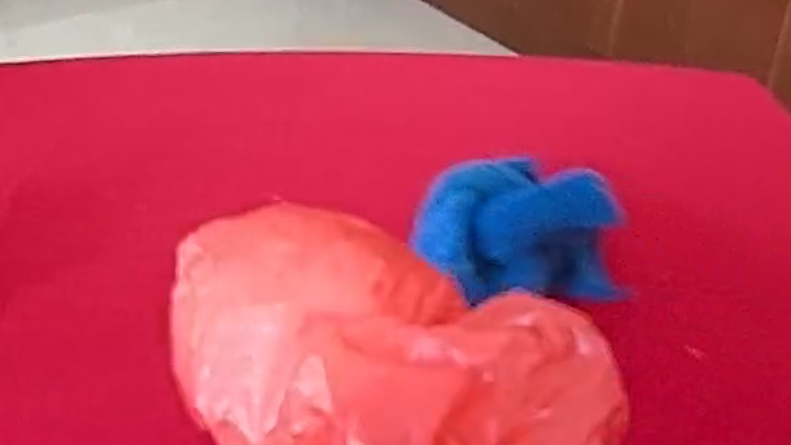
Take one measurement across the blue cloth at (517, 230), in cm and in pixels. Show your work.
Physical span: about 6.5 cm
Edges: (411, 234), (607, 227)
Apparent span = sqrt((607 - 411)^2 + (234 - 227)^2) = 196 px
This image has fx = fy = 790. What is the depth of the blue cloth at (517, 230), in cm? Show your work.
Depth = focal length * physical span / apparent span = 790 * 6.5 / 196 = 26.2 cm
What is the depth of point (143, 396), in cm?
23.8
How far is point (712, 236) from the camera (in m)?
0.339
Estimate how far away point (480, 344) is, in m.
0.100
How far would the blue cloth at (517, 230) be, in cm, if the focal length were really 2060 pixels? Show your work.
Depth = focal length * physical span / apparent span = 2060 * 6.5 / 196 = 68.3 cm
